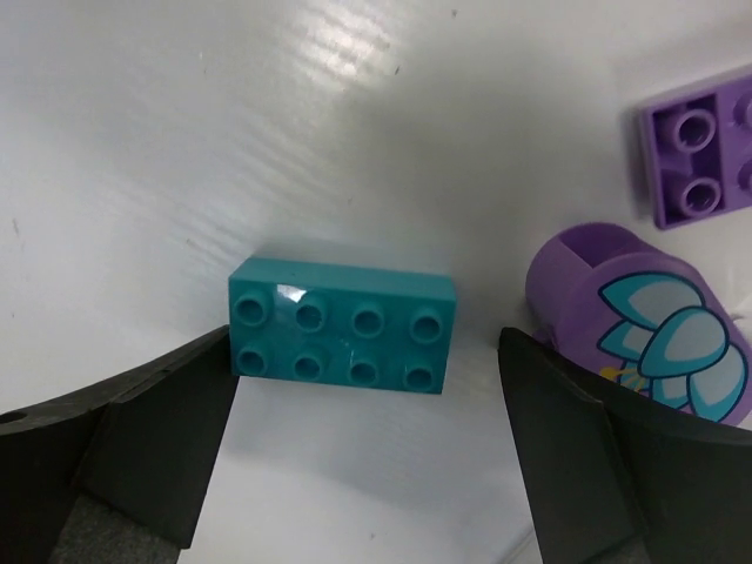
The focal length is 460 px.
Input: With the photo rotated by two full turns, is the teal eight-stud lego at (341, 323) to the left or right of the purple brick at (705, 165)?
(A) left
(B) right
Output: A
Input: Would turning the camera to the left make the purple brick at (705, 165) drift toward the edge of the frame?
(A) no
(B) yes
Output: B
